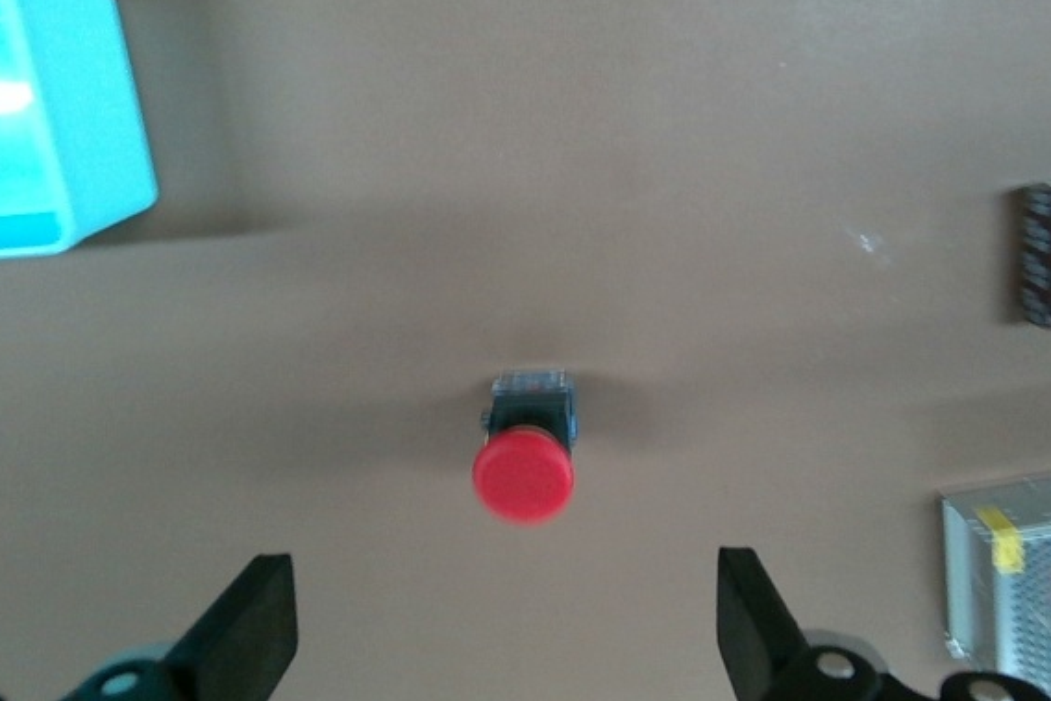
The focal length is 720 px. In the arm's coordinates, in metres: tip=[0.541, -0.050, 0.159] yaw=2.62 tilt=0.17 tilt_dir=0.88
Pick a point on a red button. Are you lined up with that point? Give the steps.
Red button: pixel (522, 474)
Going straight down, the gripper lands at: (543, 334)
Offset right in the image ≈ -0.005 m
Offset up in the image ≈ -0.032 m
Image right, in the arm's axes = (cos(yaw), sin(yaw)) = (cos(2.62), sin(2.62)) = (-0.867, 0.498)
Image up, in the arm's axes = (-sin(yaw), cos(yaw)) = (-0.498, -0.867)
Move = offset right × image right + offset up × image up = -0.005 × (-0.867, 0.498) + (-0.032) × (-0.498, -0.867) = (0.020, 0.025) m
New position = tip + move = (0.541, -0.050) + (0.020, 0.025) = (0.561, -0.025) m
Distance to move = √(0.020² + 0.025²) = 0.032 m
Lined up (within 0.02 m)? 0.032 ≥ 0.02, so no
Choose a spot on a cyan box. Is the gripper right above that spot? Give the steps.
Cyan box: pixel (54, 158)
Going straight down, the gripper lands at: (543, 334)
Offset right in the image ≈ -0.166 m
Offset up in the image ≈ 0.089 m
Image right, in the arm's axes = (cos(yaw), sin(yaw)) = (cos(2.62), sin(2.62)) = (-0.867, 0.498)
Image up, in the arm's axes = (-sin(yaw), cos(yaw)) = (-0.498, -0.867)
Move = offset right × image right + offset up × image up = -0.166 × (-0.867, 0.498) + 0.089 × (-0.498, -0.867) = (0.100, -0.160) m
New position = tip + move = (0.541, -0.050) + (0.100, -0.160) = (0.641, -0.210) m
Distance to move = √(0.100² + (-0.160)²) = 0.189 m
Lined up (within 0.02 m)? 0.189 ≥ 0.02, so no
